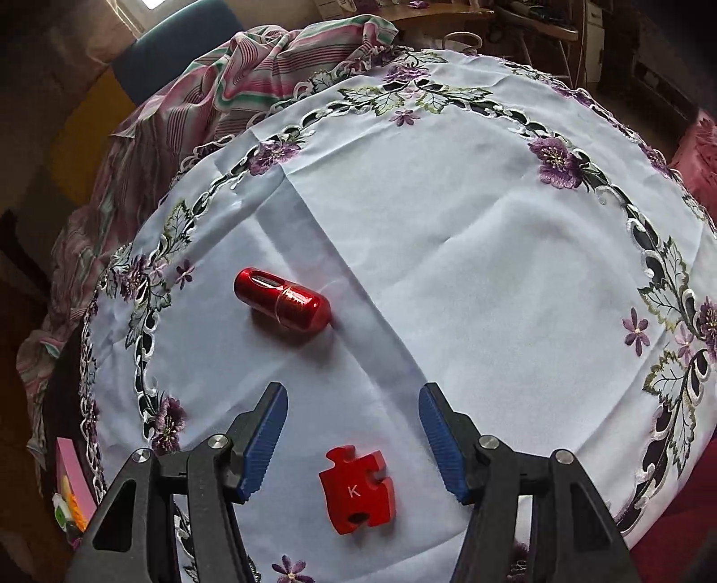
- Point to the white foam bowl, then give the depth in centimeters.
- I can't answer that: there isn't a white foam bowl in the photo.
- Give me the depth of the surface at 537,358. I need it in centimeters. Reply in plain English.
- Relative to the camera, the surface at 537,358 sits at a depth of 12.2 centimetres.
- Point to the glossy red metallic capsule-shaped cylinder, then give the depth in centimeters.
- 282,301, 15.5 centimetres
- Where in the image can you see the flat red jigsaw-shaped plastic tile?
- 357,489
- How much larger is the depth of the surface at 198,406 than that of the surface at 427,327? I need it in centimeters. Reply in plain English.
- The depth of the surface at 198,406 exceeds that of the surface at 427,327 by 2.9 centimetres.
